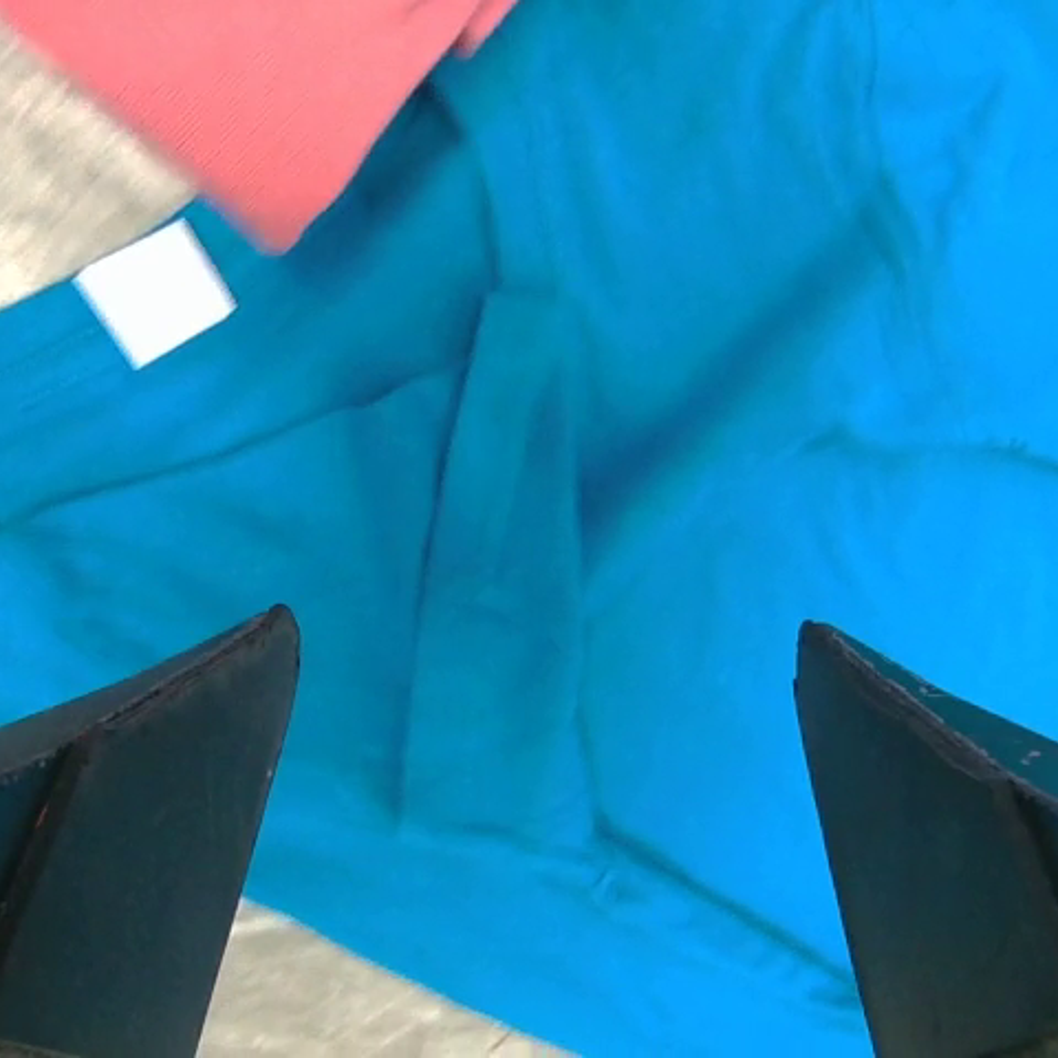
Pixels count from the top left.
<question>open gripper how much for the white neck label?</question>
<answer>It's about 0.03 meters across.</answer>
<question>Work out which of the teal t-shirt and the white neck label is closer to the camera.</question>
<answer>The white neck label, it seems.</answer>
